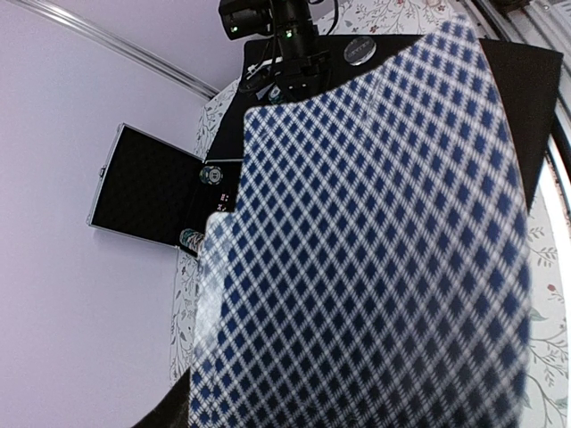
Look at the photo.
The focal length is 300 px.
Can you tell how far the point at (36, 168) is from the camera, in millimeters? Number only. Answer: 481
Report the depth value at the point at (172, 303). In millimeters, please. Number only. Answer: 650
The point at (535, 103) is how far from the camera, in millimeters? Number only. Answer: 230
Next, the distance between the point at (72, 18) and the point at (36, 168). In millimeters, please. Number only. Answer: 428
Tell me the distance between the card backs at (375, 251) and the point at (293, 57). In millimeters, please. Number only. Answer: 399
Guess how far the point at (72, 18) is from the lens. In millimeters, please. Number only. Answer: 557
Depth-wise, which is further back, the point at (63, 135) or the card backs at (375, 251)? Answer: point at (63, 135)
the depth at the point at (293, 57), in millimeters? Number only. Answer: 389
